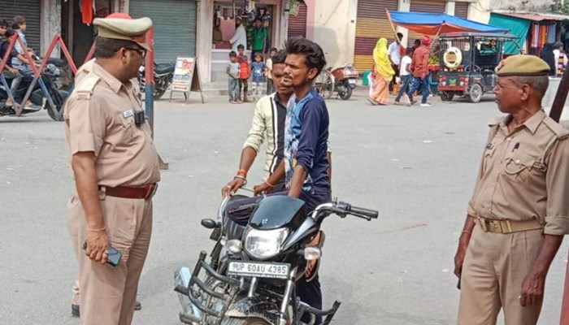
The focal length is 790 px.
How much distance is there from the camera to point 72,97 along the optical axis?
3570 millimetres

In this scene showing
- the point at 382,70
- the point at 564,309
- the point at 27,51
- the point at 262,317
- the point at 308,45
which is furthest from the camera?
the point at 382,70

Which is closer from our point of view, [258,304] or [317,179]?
[258,304]

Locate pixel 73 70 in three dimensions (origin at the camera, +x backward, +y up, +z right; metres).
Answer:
(-13.44, 1.57, -3.58)

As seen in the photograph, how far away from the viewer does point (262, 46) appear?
896 inches

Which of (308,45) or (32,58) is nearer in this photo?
(308,45)

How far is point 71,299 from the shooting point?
527cm

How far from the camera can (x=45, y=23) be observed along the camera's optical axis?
19531 mm

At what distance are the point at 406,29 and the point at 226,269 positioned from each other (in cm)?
2483

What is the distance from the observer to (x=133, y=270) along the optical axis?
12.9 feet

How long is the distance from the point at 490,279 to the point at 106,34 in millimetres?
2089

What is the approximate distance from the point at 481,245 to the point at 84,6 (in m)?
17.0

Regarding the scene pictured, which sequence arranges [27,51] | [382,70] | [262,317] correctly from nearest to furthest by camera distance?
[262,317] → [27,51] → [382,70]

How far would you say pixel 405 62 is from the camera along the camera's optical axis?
20.7 metres

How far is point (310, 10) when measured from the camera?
25.4m

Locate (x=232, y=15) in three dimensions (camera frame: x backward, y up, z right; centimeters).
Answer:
(-2266, 420, -150)

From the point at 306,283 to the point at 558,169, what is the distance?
1.70 meters

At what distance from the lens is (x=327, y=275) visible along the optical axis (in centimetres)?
606

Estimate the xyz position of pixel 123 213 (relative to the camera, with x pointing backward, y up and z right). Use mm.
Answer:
(-3695, -237, -753)

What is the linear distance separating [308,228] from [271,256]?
10.1 inches

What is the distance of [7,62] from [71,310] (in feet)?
30.8

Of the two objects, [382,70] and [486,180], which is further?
[382,70]

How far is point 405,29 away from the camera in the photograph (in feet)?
91.8
